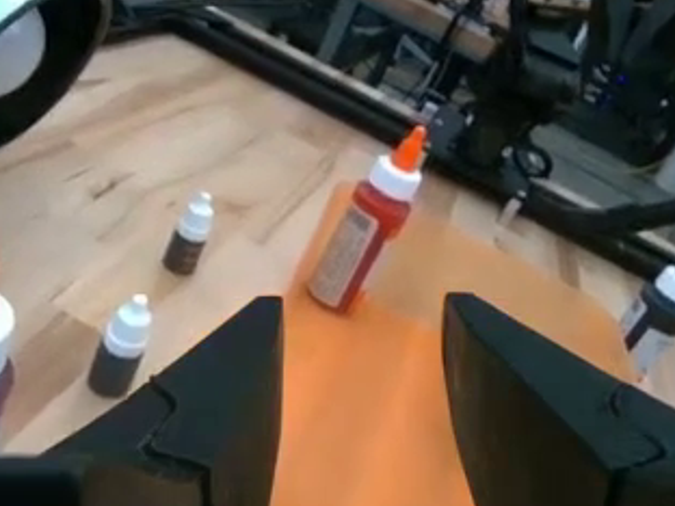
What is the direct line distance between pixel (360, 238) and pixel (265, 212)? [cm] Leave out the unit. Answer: 12.0
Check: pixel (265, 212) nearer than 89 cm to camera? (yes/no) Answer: yes
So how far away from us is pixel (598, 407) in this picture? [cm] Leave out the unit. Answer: 7.1
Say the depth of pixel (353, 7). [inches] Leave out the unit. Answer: 89.6
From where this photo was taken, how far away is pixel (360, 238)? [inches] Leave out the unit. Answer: 16.0
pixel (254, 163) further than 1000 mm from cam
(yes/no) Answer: no
